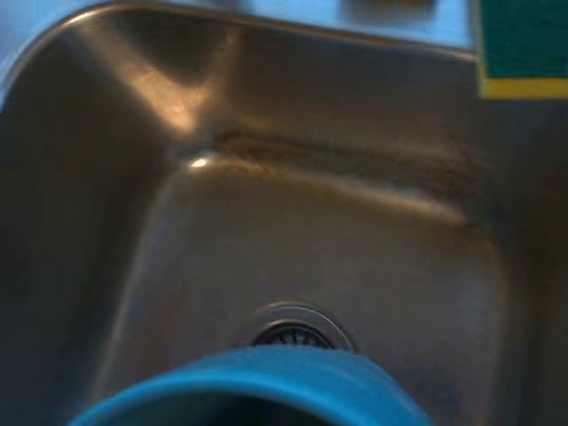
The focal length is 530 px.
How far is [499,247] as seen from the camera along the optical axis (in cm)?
38.0

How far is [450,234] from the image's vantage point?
389mm

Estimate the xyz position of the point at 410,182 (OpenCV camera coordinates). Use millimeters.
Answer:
(88, -25, 392)

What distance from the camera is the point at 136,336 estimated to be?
0.407 meters

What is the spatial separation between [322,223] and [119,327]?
0.176 meters

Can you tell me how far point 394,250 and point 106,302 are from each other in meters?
0.222

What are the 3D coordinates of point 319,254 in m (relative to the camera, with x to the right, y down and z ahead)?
(0.022, 0.029, 0.401)

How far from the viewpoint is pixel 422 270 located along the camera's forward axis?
1.266 ft

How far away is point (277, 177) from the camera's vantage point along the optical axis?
0.422 meters

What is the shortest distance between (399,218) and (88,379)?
262mm

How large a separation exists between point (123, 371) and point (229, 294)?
0.097 meters

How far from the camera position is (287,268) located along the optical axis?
1.320 feet

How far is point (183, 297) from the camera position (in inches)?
16.11

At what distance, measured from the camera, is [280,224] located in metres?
0.412

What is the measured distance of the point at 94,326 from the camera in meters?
0.405

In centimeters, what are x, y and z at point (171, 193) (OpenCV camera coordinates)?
(-9.7, -1.9, 43.2)

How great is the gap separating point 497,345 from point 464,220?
0.089m
